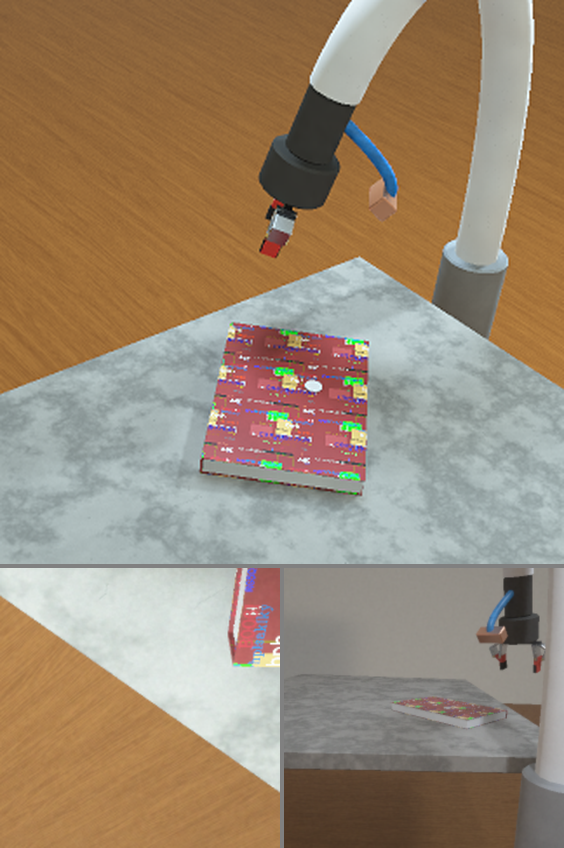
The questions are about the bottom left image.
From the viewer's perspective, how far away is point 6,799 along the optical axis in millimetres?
1647

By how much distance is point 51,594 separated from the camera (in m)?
0.215

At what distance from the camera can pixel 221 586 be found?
8.33 inches

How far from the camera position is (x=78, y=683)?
131.5 cm

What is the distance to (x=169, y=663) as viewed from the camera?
24.0 cm

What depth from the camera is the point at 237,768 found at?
153.5cm

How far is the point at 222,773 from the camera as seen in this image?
1553 millimetres
